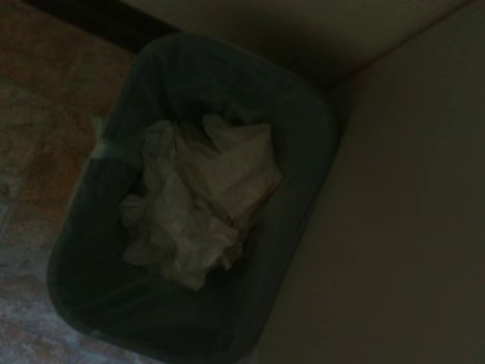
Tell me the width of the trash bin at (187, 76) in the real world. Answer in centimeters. about 26.6 centimeters
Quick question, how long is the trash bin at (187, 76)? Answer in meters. about 0.374 meters
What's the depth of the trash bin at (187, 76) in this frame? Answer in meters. about 0.643 meters
